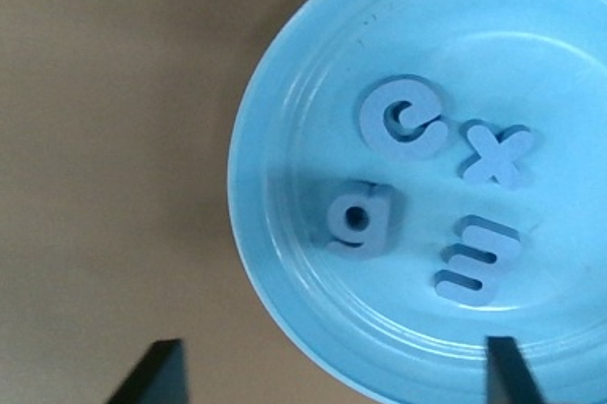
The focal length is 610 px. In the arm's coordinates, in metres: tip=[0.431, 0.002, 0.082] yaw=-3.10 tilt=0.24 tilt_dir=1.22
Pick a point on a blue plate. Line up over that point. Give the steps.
Blue plate: pixel (520, 130)
Spot straight below the gripper: (363, 225)
Offset right in the picture ≈ 0.058 m
Offset up in the picture ≈ 0.039 m
Picture right, in the arm's axes = (cos(yaw), sin(yaw)) = (cos(-3.10), sin(-3.10)) = (-0.999, -0.042)
Picture up, in the arm's axes = (-sin(yaw), cos(yaw)) = (0.042, -0.999)
Move = offset right · picture right + offset up · picture up = 0.058 · (-0.999, -0.042) + 0.039 · (0.042, -0.999) = (-0.056, -0.041) m
Goal = tip + move = (0.431, 0.002) + (-0.056, -0.041) = (0.375, -0.039) m
Length of the move = √((-0.056)² + (-0.041)²) = 0.069 m
Lined up before the move (within 0.02 m)? 0.069 ≥ 0.02, so no
